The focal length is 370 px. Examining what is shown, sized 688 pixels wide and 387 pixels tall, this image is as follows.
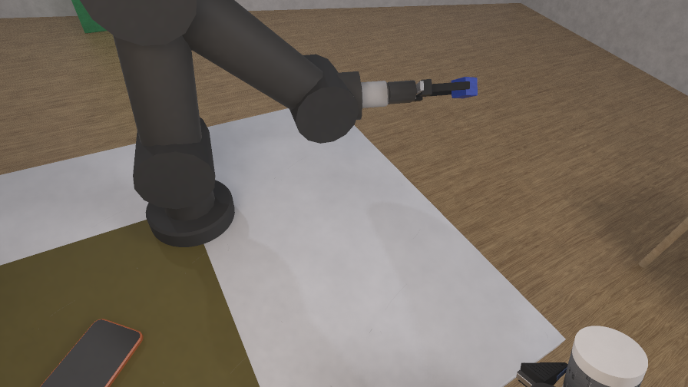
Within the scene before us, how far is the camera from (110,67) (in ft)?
7.944

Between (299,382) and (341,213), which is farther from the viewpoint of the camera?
(341,213)

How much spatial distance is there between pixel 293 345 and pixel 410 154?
5.223 ft

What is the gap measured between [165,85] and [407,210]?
0.444 metres

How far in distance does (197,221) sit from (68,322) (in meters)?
0.209

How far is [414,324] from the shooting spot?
52.9cm

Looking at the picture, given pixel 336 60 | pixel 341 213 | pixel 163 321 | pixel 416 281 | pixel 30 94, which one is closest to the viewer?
pixel 163 321

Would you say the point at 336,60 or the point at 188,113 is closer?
the point at 188,113

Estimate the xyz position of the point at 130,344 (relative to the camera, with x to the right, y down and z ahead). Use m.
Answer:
(-0.272, 0.193, 0.474)

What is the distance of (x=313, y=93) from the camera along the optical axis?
554mm

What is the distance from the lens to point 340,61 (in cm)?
272.6

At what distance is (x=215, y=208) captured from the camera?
0.614 meters

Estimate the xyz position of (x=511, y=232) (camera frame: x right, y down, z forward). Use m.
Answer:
(0.732, 0.170, 1.626)

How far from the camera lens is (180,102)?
18.17 inches

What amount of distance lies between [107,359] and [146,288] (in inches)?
4.17

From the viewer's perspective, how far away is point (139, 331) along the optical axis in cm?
48.8

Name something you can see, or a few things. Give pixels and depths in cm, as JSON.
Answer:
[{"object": "block", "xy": [465, 92], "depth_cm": 62.0}]

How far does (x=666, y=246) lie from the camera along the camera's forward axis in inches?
56.56
